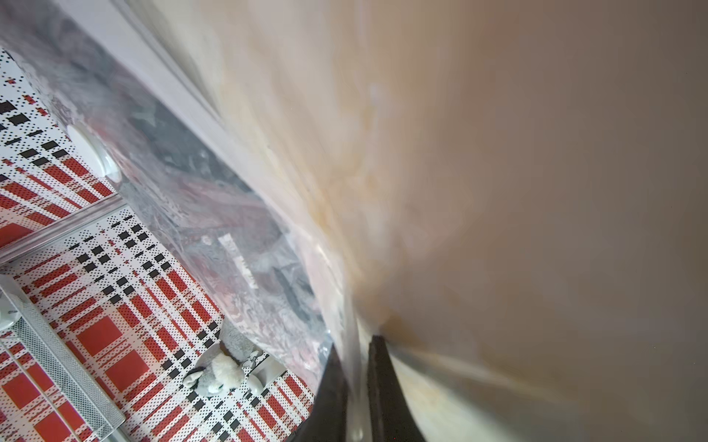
**Tell me the distance from the camera to the spot at 143,276. Measure in inches. No need to be exact.**
about 28 in

**From the camera, how far is the spot at 122,297? Measure in inches. No need to be exact.**
about 27 in

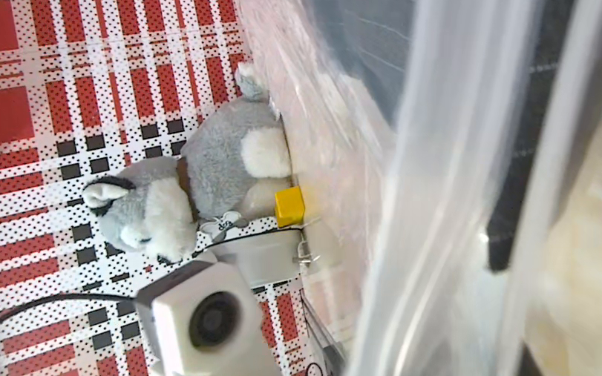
**Tell me the distance from the camera to the spot at 225,328. Measure in inches. No need to be exact.**
about 9 in

**From the camera, how far is the small yellow block seen at 289,205? Measure in inches. No need to be exact.**
about 25 in

